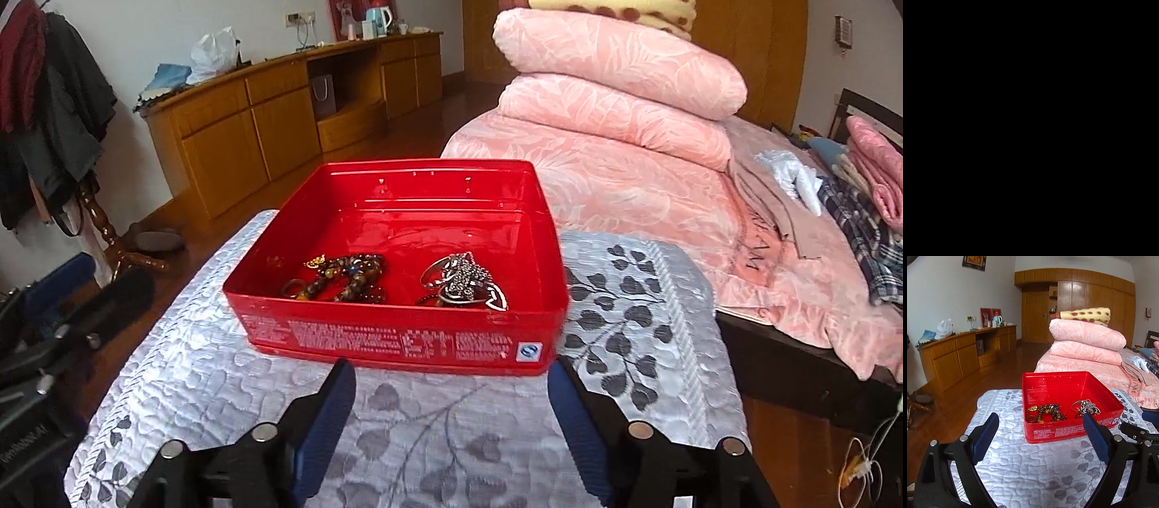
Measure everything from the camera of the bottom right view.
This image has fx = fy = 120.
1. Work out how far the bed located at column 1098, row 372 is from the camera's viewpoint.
About 28.5 inches.
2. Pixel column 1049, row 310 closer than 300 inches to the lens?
Yep.
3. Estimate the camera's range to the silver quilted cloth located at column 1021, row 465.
About 7.4 inches.
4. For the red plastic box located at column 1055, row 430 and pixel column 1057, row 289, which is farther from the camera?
Pixel column 1057, row 289.
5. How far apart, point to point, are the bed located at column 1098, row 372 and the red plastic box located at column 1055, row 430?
About 26.2 inches.
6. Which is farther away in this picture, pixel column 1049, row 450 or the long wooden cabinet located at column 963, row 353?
The long wooden cabinet located at column 963, row 353.
